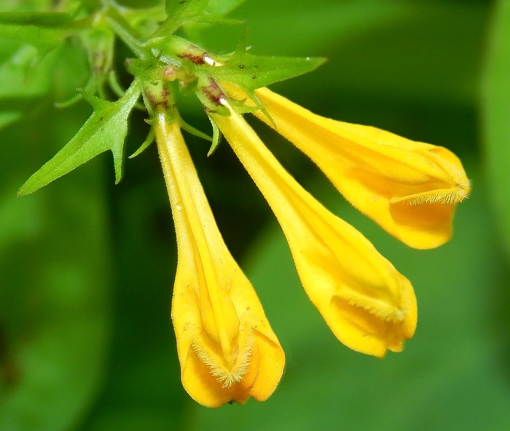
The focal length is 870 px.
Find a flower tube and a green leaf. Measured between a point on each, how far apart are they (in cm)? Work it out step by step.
Flower tube: at (213, 294), depth ≈ 4.2 cm
Green leaf: at (90, 141), depth ≈ 4.2 cm
Offset across the image ≈ 1.0 cm
Depth offset = 4.2 - 4.2 = 0.0 cm
Total distance = √(offset across the image² + depth offset²) = √(1.0² + 0.0²) = 1.0 cm
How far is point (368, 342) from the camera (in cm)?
4.4
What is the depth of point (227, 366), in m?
0.042
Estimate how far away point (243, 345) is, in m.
0.042
